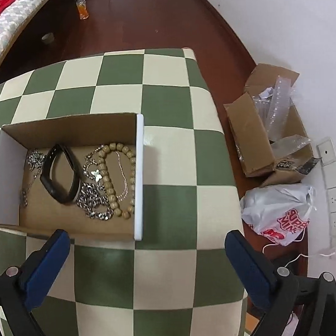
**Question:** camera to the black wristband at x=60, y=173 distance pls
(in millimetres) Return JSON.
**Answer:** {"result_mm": 220}

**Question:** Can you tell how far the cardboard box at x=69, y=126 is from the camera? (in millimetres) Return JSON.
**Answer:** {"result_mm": 185}

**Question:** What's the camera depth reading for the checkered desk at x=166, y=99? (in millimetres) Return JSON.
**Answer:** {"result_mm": 274}

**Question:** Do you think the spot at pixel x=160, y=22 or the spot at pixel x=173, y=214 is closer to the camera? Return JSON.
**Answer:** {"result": "spot at pixel x=173, y=214"}

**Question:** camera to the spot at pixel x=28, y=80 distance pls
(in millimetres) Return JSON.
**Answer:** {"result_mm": 264}

